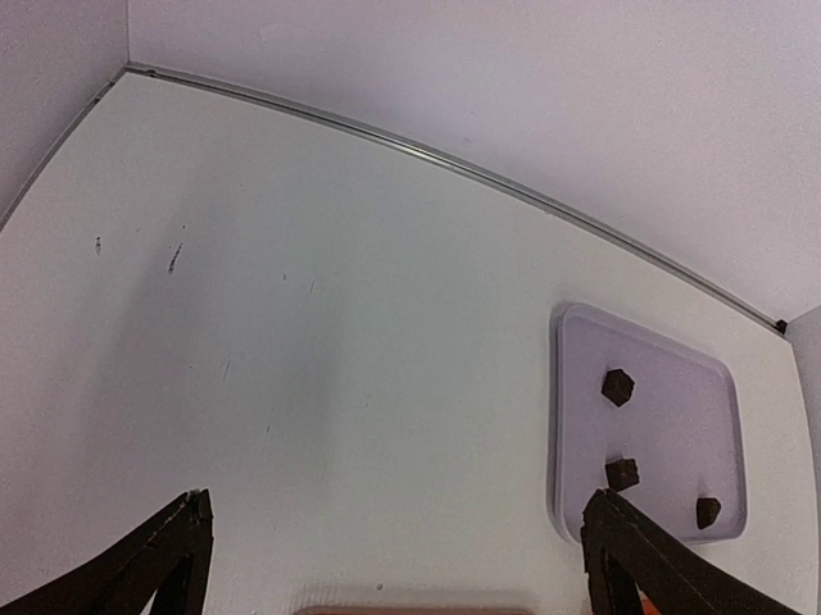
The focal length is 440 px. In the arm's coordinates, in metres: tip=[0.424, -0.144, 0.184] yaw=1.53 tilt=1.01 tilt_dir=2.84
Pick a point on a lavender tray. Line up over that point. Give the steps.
Lavender tray: pixel (676, 426)
Going straight down, the gripper lands at: (286, 521)
Offset right in the image ≈ 0.377 m
Offset up in the image ≈ 0.073 m
Image right, in the arm's axes = (cos(yaw), sin(yaw)) = (cos(1.53), sin(1.53)) = (0.041, 0.999)
Image up, in the arm's axes = (-sin(yaw), cos(yaw)) = (-0.999, 0.041)
Move = offset right × image right + offset up × image up = 0.377 × (0.041, 0.999) + 0.073 × (-0.999, 0.041) = (-0.057, 0.380) m
Goal = tip + move = (0.424, -0.144) + (-0.057, 0.380) = (0.367, 0.236) m
Distance to move = √((-0.057)² + 0.380²) = 0.384 m
Lined up to begin with (within 0.02 m)? 0.384 ≥ 0.02, so no
